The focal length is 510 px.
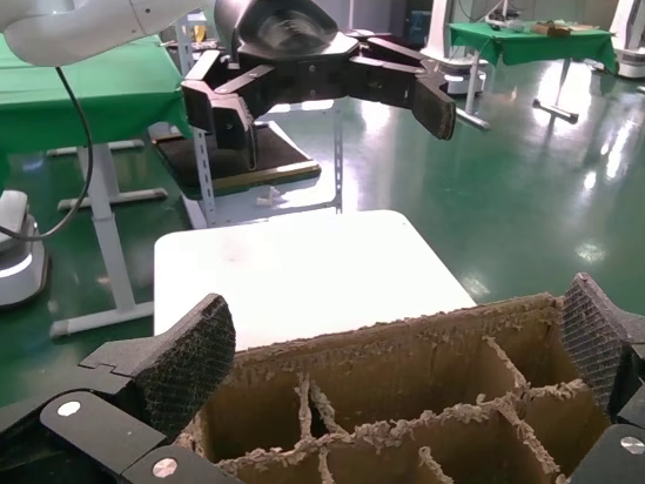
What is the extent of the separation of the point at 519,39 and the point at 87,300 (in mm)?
3143

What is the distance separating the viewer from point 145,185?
269.7cm

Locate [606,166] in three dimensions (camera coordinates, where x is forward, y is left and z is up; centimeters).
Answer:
(317.6, -183.3, 48.9)

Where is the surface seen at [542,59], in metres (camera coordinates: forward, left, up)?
(3.606, -1.584, 1.316)

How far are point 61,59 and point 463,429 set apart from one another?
0.544 metres

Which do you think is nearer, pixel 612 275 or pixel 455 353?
pixel 455 353

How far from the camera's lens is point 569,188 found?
9.611 ft

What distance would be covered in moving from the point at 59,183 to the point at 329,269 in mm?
2213

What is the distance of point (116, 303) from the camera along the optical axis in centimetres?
174.7

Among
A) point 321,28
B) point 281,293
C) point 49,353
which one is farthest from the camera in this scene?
point 49,353

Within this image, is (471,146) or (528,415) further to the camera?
(471,146)

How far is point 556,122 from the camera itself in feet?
12.664

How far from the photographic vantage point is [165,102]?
4.642 ft

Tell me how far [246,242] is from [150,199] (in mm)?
1607

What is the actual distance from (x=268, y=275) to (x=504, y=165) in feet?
8.408

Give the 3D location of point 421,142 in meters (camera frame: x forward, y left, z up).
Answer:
(3.540, -0.690, 0.687)

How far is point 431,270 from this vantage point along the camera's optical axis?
104.6 cm

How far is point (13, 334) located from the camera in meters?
1.763

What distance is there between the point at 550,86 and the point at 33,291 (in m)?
4.521

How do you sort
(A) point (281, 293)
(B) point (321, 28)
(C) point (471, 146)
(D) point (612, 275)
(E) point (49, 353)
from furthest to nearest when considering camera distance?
(C) point (471, 146) → (D) point (612, 275) → (E) point (49, 353) → (A) point (281, 293) → (B) point (321, 28)

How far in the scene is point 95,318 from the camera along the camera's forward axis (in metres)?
1.750

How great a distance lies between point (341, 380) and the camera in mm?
481

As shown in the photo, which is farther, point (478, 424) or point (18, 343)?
point (18, 343)
